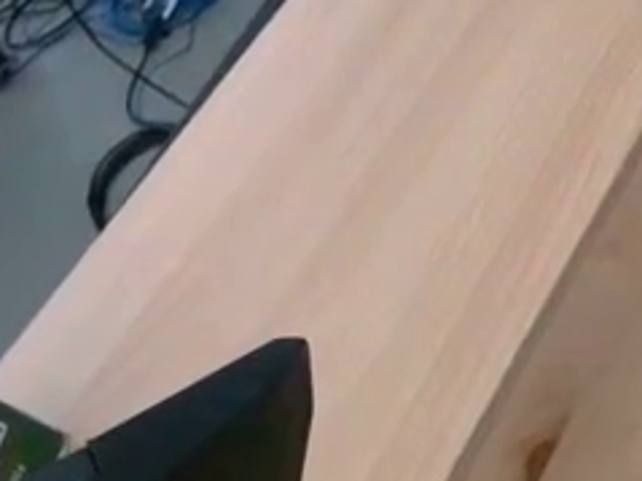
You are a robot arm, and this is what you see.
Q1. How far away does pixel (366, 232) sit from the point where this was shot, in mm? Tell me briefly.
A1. The range from the camera to pixel (366, 232) is 319 millimeters.

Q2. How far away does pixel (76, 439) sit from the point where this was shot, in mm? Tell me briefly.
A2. The range from the camera to pixel (76, 439) is 328 millimeters.

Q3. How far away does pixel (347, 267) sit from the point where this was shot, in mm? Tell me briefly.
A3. The range from the camera to pixel (347, 267) is 314 millimeters.

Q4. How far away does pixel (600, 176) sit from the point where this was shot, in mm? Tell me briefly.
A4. The range from the camera to pixel (600, 176) is 284 millimeters.

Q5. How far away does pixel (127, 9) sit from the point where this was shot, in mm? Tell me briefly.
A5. The range from the camera to pixel (127, 9) is 2136 millimeters.

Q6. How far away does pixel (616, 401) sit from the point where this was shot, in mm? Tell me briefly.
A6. The range from the camera to pixel (616, 401) is 389 millimeters.

